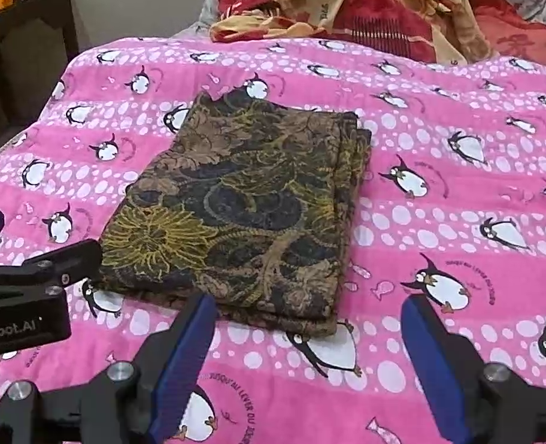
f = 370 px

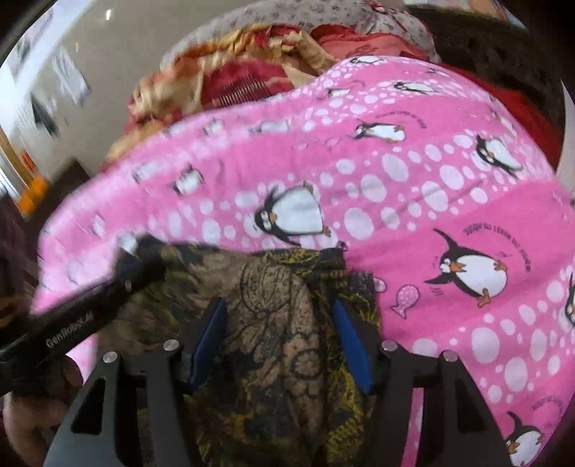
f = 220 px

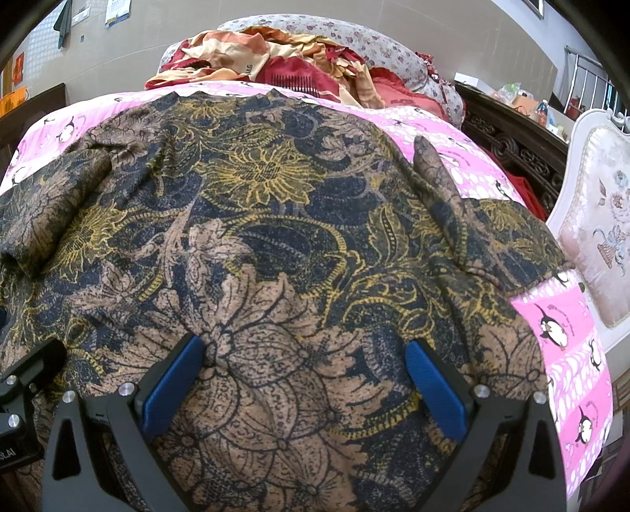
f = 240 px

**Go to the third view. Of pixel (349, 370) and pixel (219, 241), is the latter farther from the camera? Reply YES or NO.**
YES.

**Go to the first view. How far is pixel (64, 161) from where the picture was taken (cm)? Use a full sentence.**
Pixel (64, 161) is at a depth of 43.4 centimeters.

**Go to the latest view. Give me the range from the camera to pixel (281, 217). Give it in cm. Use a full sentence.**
From the lens, pixel (281, 217) is about 16.0 centimeters away.

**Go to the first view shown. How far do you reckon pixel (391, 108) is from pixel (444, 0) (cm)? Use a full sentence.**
Pixel (391, 108) and pixel (444, 0) sit about 62.5 centimeters from each other.

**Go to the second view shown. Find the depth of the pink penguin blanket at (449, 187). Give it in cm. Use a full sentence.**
The pink penguin blanket at (449, 187) is at a depth of 11.4 centimeters.

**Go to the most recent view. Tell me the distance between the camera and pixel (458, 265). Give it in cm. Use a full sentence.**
Looking through the camera, pixel (458, 265) is about 13.5 centimeters away.

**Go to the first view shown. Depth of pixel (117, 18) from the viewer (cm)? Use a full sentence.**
Along the camera's viewing axis, pixel (117, 18) is 146.9 centimeters out.

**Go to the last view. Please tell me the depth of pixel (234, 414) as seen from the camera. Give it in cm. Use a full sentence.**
The picture puts pixel (234, 414) at a depth of 8.1 centimeters.

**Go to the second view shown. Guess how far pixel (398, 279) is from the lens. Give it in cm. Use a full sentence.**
Seen from the camera, pixel (398, 279) lies at a depth of 11.3 centimeters.

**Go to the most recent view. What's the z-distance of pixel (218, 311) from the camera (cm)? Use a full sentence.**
Looking through the camera, pixel (218, 311) is about 10.9 centimeters away.

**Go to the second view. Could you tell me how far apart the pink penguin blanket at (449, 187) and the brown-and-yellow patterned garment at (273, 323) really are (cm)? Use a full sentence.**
The real-world distance between the pink penguin blanket at (449, 187) and the brown-and-yellow patterned garment at (273, 323) is approximately 14.5 centimeters.

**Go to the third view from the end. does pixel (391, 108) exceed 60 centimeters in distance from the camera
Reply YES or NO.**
NO.

